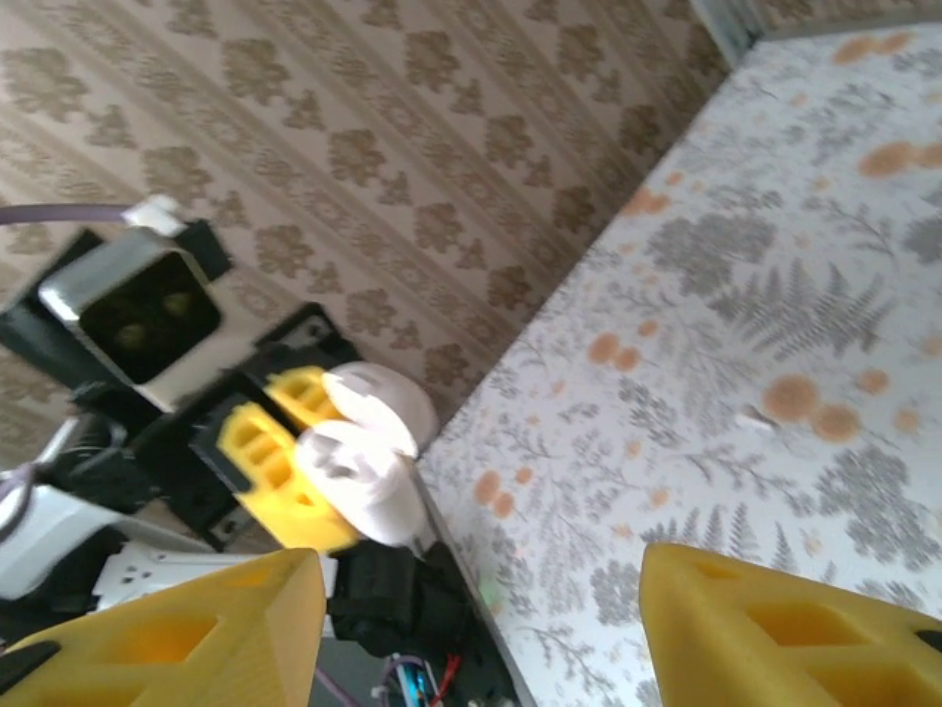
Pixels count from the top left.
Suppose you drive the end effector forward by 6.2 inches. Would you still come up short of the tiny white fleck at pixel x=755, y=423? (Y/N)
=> Y.
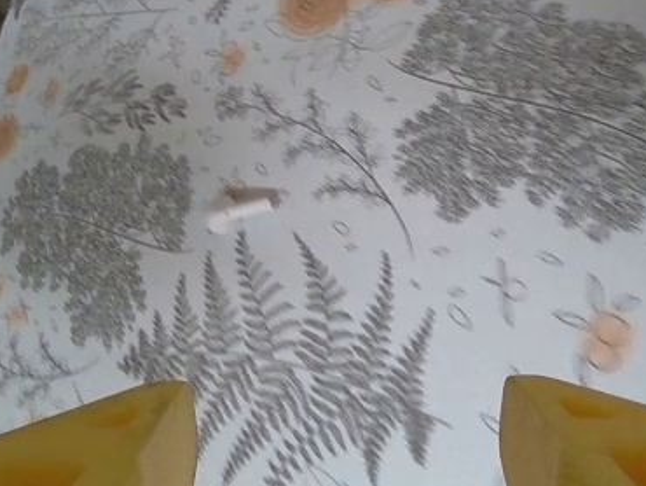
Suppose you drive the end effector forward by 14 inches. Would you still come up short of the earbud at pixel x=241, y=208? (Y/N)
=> N.
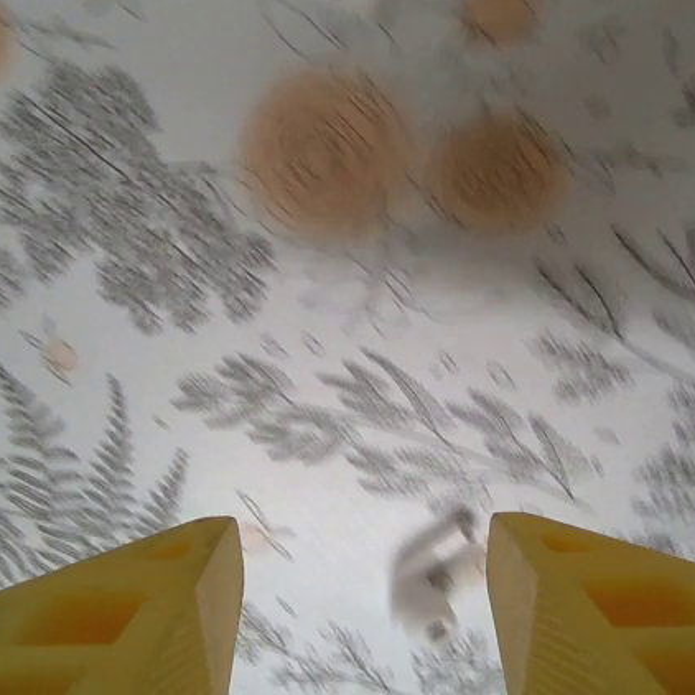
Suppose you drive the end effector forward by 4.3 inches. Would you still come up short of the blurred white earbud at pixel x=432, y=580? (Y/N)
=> N.
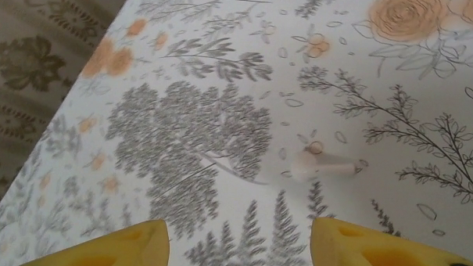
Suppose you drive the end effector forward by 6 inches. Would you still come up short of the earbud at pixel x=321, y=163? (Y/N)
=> N.
